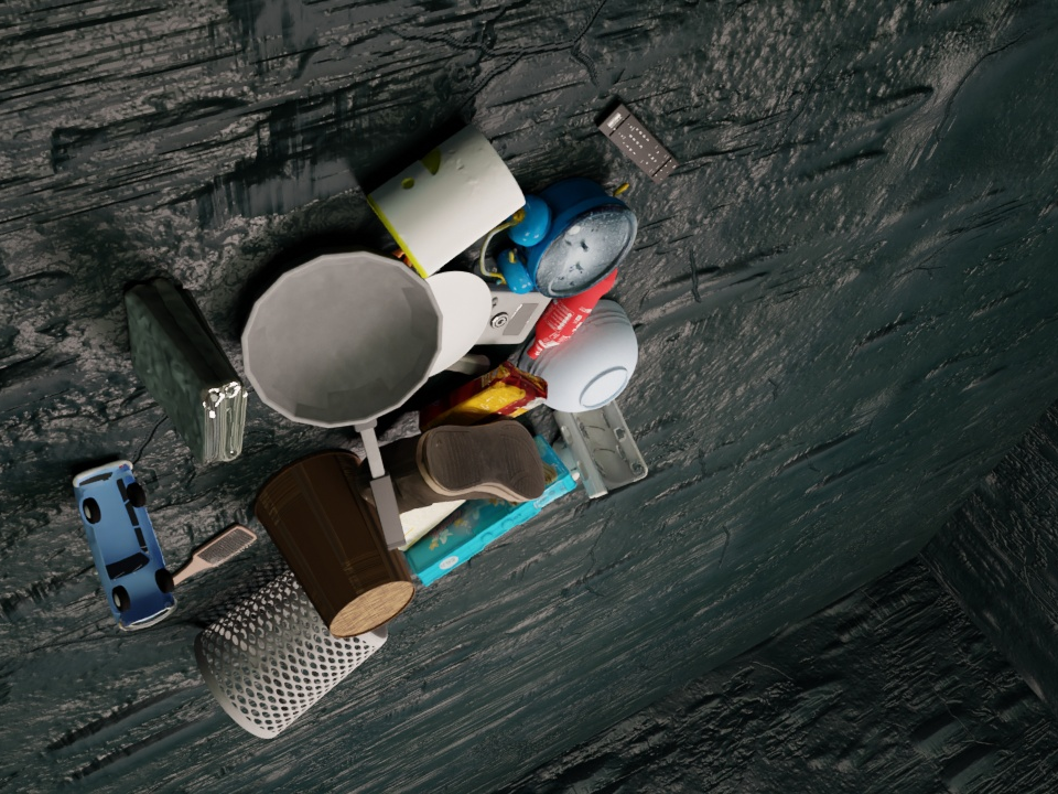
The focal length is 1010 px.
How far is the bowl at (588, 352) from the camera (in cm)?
117.8
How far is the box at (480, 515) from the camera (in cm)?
129.8
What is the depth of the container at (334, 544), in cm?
109.8
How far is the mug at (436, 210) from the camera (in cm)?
83.5
